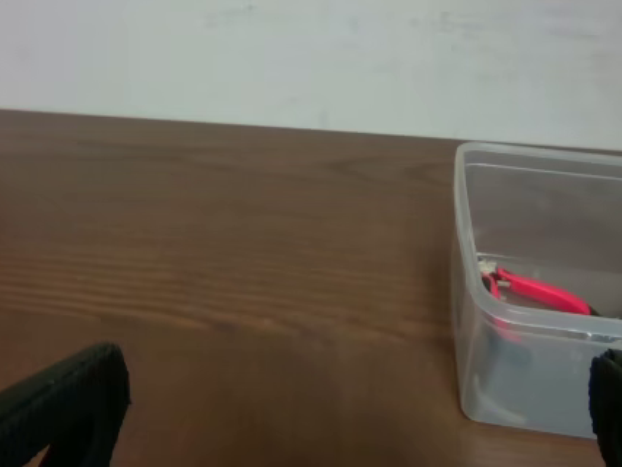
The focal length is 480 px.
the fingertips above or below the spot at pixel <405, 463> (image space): Above.
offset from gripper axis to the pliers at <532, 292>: Right: 128 millimeters, down: 143 millimeters.
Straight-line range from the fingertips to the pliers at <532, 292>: 291 millimeters.
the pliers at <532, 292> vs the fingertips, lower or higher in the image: Higher.
